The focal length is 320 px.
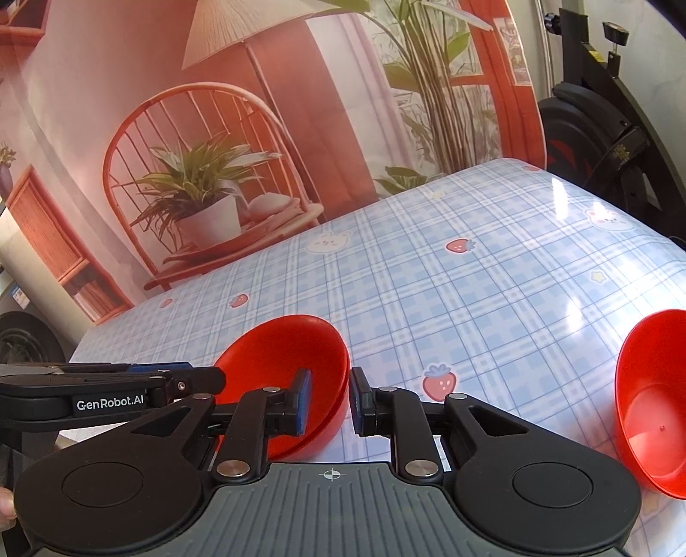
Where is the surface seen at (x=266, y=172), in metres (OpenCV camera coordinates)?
(-0.123, -0.255, 0.610)

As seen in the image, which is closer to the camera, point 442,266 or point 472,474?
point 472,474

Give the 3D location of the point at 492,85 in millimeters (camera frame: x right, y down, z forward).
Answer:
(339, -440, 491)

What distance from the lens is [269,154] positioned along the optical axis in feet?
1.93

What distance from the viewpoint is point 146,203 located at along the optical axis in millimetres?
610

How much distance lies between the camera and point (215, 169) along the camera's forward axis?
0.59m

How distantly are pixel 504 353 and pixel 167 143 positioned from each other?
655mm

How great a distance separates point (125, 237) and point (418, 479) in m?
0.80

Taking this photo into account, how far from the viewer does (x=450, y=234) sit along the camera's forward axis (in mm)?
362

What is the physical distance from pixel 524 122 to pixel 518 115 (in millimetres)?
21

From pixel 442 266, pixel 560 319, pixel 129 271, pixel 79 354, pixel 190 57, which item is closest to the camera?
pixel 560 319

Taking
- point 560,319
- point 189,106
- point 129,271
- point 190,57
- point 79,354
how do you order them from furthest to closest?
point 129,271 → point 79,354 → point 189,106 → point 190,57 → point 560,319

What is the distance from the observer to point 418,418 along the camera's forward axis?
0.252 ft

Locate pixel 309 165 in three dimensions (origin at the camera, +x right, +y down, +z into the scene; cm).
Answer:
(-3.6, -27.1, 61.9)

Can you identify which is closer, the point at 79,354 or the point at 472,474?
the point at 472,474

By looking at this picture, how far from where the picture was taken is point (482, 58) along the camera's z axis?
1.509 feet

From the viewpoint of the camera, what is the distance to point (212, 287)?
1.638ft

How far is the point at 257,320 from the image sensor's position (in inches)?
15.26

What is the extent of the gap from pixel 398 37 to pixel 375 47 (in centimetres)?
5.1

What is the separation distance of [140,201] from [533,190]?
0.74 metres

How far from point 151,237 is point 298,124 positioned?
1.372 feet

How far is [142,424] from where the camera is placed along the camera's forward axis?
2.66 inches

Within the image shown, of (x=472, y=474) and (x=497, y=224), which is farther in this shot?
(x=497, y=224)
